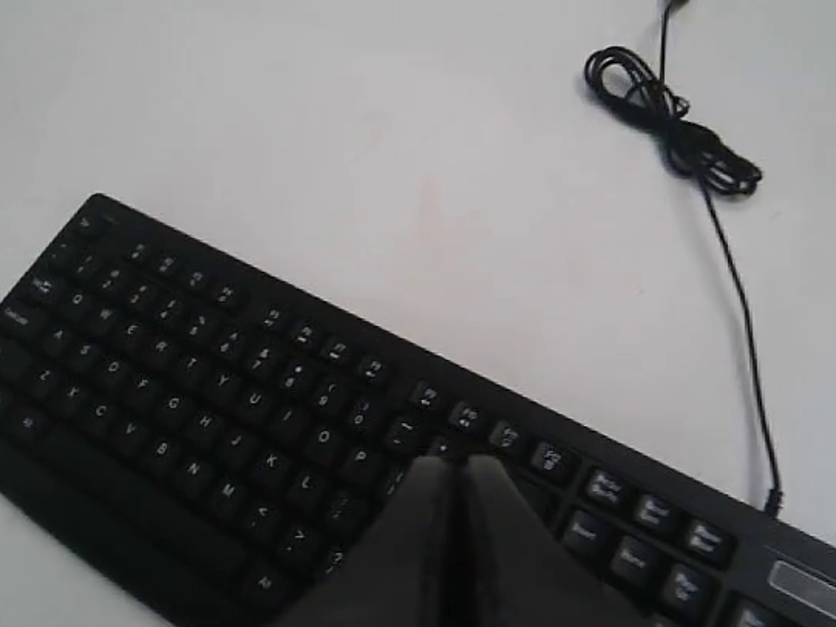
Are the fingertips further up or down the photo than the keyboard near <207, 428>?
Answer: down
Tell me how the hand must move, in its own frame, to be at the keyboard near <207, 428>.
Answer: 10.1 cm to the left, 7.8 cm down and 19.7 cm forward
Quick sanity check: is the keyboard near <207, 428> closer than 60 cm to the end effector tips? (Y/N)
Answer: Y
